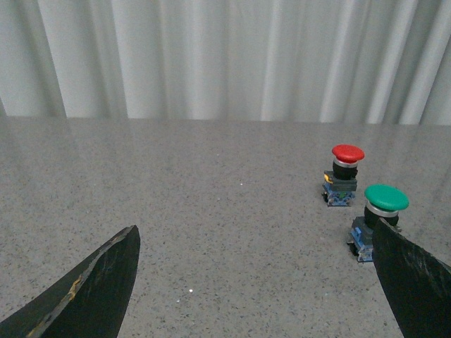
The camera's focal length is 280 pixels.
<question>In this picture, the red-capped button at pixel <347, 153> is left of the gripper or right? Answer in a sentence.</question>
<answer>To bring the tool in line with the red-capped button at pixel <347, 153>, nudge it right.</answer>
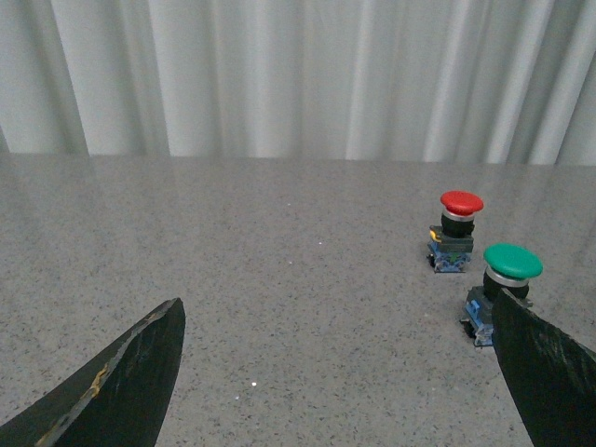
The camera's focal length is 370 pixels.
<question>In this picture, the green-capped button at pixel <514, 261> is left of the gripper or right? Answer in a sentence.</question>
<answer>To bring the tool in line with the green-capped button at pixel <514, 261>, nudge it right.</answer>
